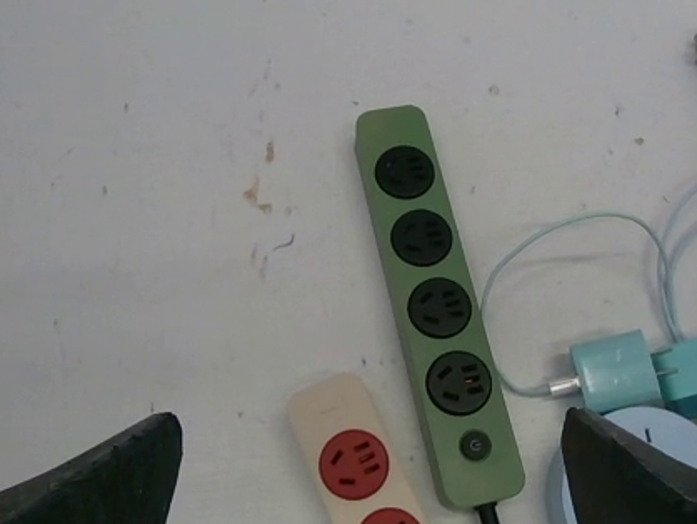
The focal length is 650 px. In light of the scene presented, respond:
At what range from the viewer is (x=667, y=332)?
390 millimetres

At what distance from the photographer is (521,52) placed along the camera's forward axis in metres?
0.472

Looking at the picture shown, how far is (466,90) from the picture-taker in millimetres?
459

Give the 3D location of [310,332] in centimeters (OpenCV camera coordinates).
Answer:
(-2.2, 4.3, 39.4)

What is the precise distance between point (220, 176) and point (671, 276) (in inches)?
11.78

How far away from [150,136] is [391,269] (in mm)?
189

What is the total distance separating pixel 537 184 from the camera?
43.1 cm

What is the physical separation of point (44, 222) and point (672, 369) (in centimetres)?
39.0

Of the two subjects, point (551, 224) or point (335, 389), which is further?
point (551, 224)

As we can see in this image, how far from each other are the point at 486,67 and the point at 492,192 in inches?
3.93

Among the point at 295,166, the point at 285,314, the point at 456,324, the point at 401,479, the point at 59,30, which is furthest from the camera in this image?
the point at 59,30

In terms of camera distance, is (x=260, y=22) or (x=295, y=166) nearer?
(x=295, y=166)

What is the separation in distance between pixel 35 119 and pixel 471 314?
31.3cm

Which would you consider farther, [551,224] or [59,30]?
[59,30]

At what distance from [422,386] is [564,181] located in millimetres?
180

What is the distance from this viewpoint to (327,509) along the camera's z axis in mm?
329

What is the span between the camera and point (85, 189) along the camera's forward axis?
17.05 inches

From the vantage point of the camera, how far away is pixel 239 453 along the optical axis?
36.8 cm

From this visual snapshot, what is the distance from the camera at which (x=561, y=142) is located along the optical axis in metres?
0.443

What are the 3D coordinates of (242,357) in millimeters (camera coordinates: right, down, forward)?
(-62, 57, 389)

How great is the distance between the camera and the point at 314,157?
44.0cm

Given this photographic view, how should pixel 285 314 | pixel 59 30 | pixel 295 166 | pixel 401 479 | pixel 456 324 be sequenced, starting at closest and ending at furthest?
pixel 401 479
pixel 456 324
pixel 285 314
pixel 295 166
pixel 59 30

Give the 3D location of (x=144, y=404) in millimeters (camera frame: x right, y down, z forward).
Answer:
(-117, 82, 380)
